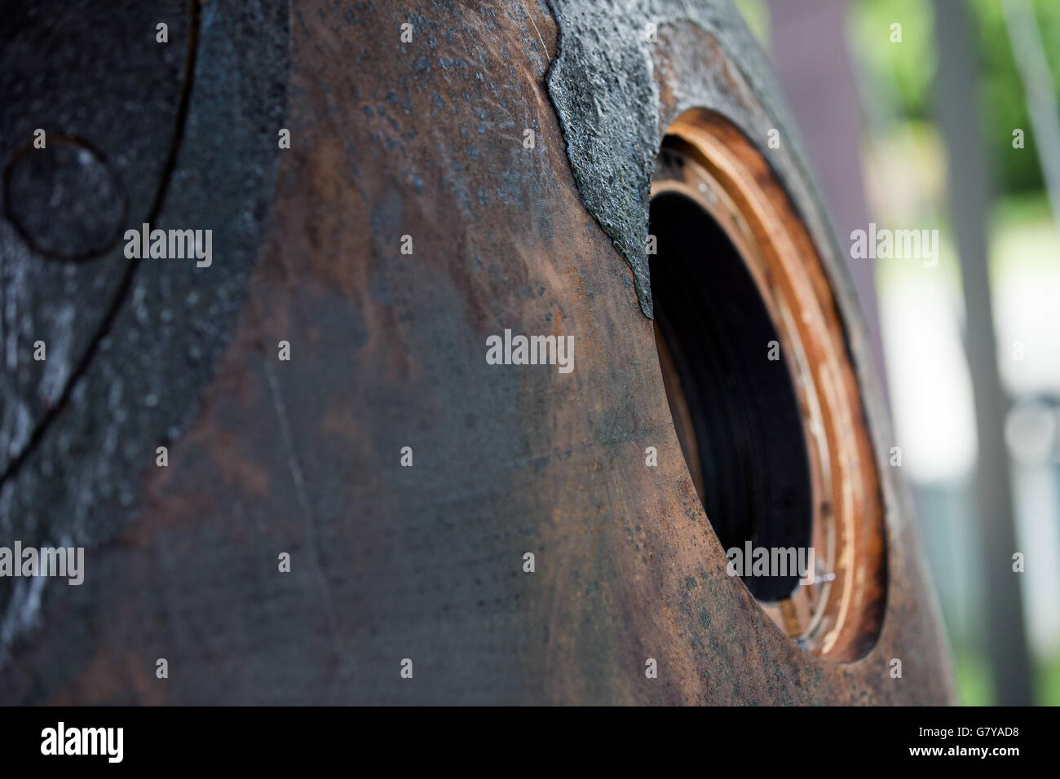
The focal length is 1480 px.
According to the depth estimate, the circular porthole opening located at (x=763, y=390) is 78 cm from the camera.
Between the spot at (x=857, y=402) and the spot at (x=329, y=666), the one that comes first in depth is the spot at (x=329, y=666).
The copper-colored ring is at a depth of 79 cm.
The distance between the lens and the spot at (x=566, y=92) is 60 cm.
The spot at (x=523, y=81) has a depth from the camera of 59 cm.
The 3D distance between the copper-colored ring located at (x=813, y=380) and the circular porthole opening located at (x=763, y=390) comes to 3 cm.
